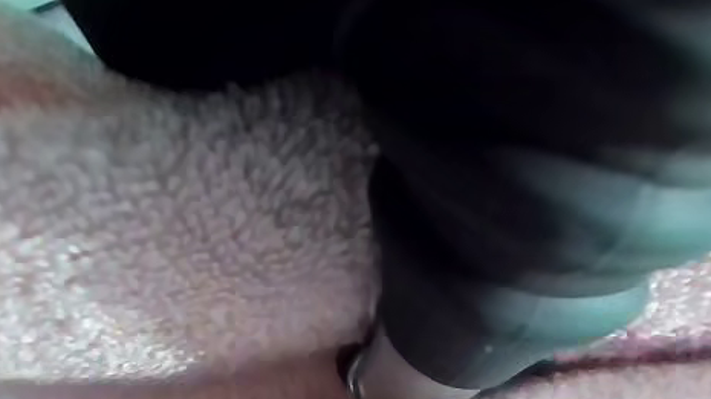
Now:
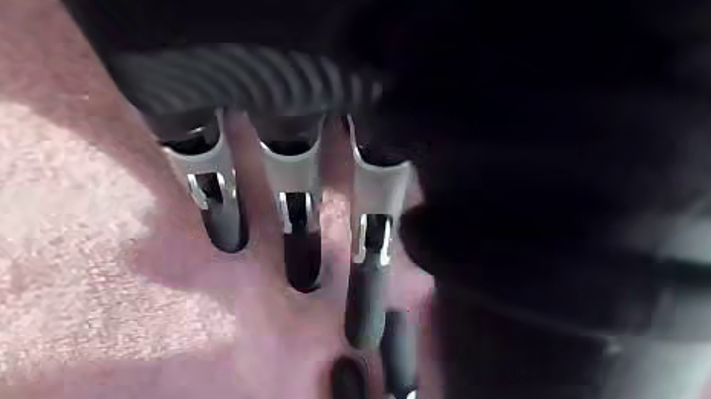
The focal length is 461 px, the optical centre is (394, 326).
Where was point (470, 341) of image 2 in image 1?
on the gripper
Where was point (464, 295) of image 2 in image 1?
on the gripper
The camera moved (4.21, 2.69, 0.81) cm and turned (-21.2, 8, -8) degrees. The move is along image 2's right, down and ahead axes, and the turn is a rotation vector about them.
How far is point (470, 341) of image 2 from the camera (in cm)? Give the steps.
In image 1: it moves with the camera, so can't triangulate
Estimated depth ≈ 6.2 cm
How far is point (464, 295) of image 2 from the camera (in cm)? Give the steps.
In image 1: it moves with the camera, so can't triangulate
Estimated depth ≈ 6.1 cm
